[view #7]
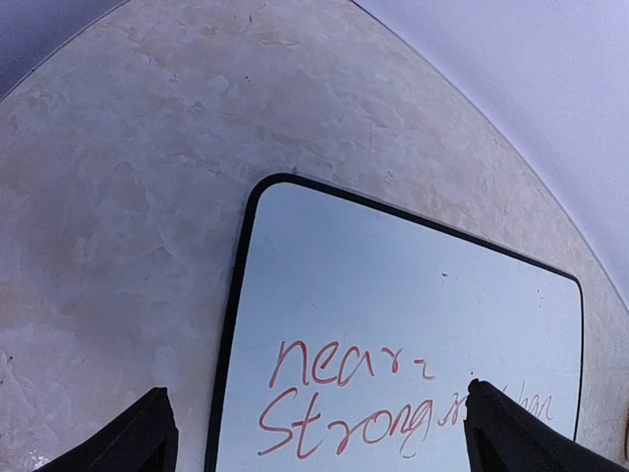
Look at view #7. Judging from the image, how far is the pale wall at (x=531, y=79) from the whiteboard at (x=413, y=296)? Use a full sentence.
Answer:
distance from the pale wall at (x=531, y=79) to the whiteboard at (x=413, y=296) is roughly 28 cm
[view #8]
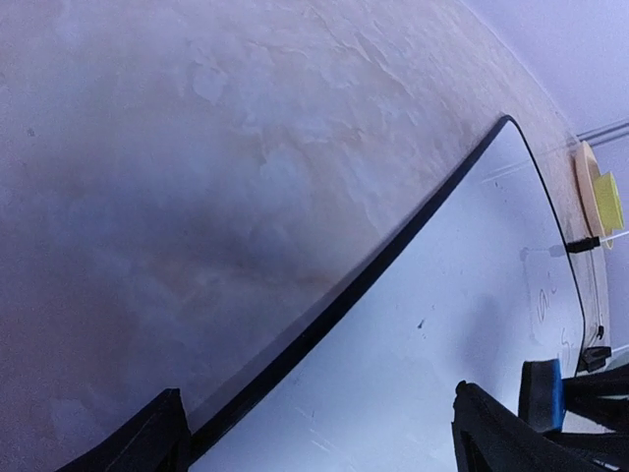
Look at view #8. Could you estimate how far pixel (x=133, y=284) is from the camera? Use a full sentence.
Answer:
The estimated depth of pixel (x=133, y=284) from the camera is 10 cm.
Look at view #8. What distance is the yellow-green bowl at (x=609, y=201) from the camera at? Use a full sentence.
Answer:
In camera coordinates, the yellow-green bowl at (x=609, y=201) has a depth of 45 cm.
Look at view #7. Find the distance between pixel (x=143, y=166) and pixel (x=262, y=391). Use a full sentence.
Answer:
In the real scene, pixel (x=143, y=166) and pixel (x=262, y=391) are separated by 15 cm, point to point.
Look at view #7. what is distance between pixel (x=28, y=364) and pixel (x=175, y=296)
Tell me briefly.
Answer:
The distance of pixel (x=28, y=364) from pixel (x=175, y=296) is about 10 cm.
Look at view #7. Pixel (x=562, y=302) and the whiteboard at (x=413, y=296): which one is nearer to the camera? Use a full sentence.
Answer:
From the camera's viewpoint, the closer of pixel (x=562, y=302) and the whiteboard at (x=413, y=296) is the whiteboard at (x=413, y=296).
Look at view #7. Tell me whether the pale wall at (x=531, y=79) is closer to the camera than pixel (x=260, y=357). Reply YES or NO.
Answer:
NO
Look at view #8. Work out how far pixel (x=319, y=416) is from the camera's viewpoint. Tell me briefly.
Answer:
Pixel (x=319, y=416) lies at roughly 12 cm from the camera.
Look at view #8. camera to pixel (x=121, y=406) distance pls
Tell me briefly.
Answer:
The depth of pixel (x=121, y=406) is 9 cm.
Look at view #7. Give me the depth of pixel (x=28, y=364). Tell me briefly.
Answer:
From the lens, pixel (x=28, y=364) is about 13 cm away.
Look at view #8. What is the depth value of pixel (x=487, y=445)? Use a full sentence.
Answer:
Judging by eye, pixel (x=487, y=445) is 7 cm from the camera.
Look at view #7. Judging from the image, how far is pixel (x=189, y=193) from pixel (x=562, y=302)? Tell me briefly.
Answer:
Pixel (x=189, y=193) and pixel (x=562, y=302) sit about 40 cm from each other.
